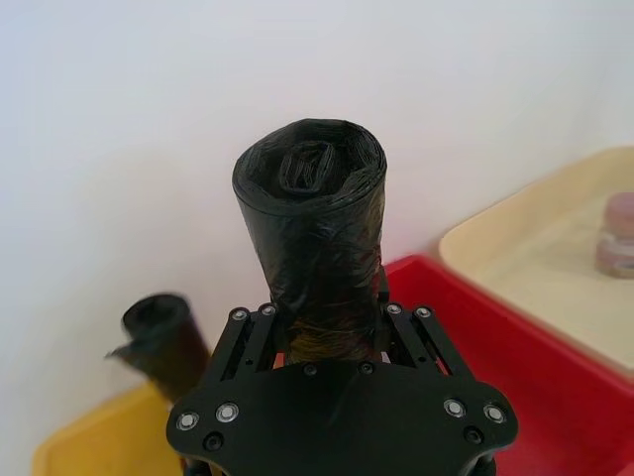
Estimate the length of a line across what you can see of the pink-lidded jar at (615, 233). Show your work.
True span ~ 8.9 cm
Edge pixels: (615, 195), (615, 276)
Apparent span = 276 - 195 = 81 px
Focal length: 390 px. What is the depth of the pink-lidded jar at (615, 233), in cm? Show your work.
Distance from the camera = focal length * true span / apparent span = 390 * 8.9 / 81 = 42.9 cm
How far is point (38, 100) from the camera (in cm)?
21.3
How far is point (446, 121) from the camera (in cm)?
37.3
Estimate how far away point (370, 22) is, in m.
0.303
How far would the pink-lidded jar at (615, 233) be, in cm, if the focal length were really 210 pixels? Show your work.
Distance from the camera = focal length * true span / apparent span = 210 * 8.9 / 81 = 23.1 cm
